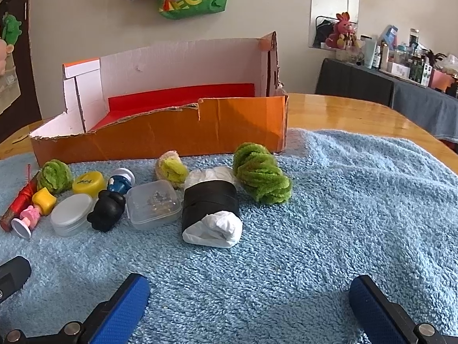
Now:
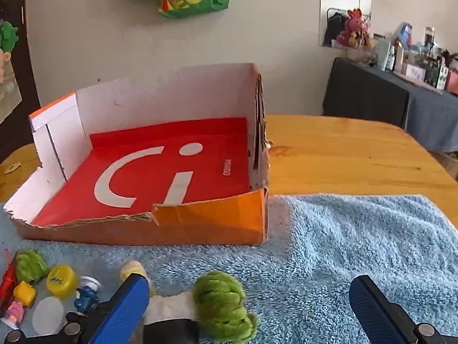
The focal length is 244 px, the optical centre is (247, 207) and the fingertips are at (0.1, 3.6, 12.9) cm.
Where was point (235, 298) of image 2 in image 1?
[271, 158]
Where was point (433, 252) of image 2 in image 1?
[425, 170]
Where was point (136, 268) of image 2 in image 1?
[174, 157]
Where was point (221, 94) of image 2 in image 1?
[232, 63]
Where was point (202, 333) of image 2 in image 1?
[240, 199]
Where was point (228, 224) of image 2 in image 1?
[257, 123]
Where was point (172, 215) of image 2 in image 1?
[213, 109]
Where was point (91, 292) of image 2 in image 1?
[126, 181]
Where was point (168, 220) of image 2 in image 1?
[208, 116]
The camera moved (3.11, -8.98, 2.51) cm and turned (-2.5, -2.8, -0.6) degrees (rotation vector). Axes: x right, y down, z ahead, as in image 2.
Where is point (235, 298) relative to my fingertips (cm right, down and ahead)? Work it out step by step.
Match in image 1: (271, 158)
Lens distortion: small
Corrected for the turn = (271, 158) rotated by (2.5, 2.8, 0.6) degrees = (284, 147)
Disparity in y = 147 - 298 = -151 px
Pixels from centre = 147 - 207 = -60 px
Depth = (focal length * move down - pixels from centre * move ahead) / disparity = (244 * (-8.98) - (-60) * 2.51) / (-151) = (-2191.12 - (-150.6)) / (-151) = -2040.52 / (-151) = 13.5 cm
Right of the camera: about -0.7 cm
Down from the camera: about 5.3 cm
Offset = (right, down, depth) - fingertips = (-0.7, 5.3, 13.5) - (0.1, 3.6, 12.9) = (-0.8, 1.7, 0.6) cm
Between the fingers? maybe
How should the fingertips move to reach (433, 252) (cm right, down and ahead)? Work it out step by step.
Match in image 1: (425, 170)
Lens distortion: too large to triangulate
Depth: about 17.5 cm
Right of the camera: about 17.3 cm
Down from the camera: about 4.2 cm
Offset = (right, down, depth) - fingertips = (17.3, 4.2, 17.5) - (0.1, 3.6, 12.9) = (17.2, 0.6, 4.6) cm
Between the fingers? no
